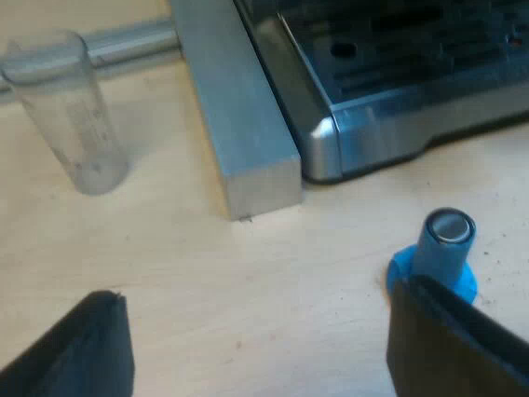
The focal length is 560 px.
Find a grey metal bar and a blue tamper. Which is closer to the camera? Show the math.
Grey metal bar: pixel (236, 101), depth ≈ 39.4 cm
Blue tamper: pixel (440, 253), depth ≈ 29.0 cm
Compare the depths: 29.0 < 39.4
Answer: blue tamper
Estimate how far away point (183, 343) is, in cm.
33.9
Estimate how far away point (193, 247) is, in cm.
38.1
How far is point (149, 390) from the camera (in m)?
0.324
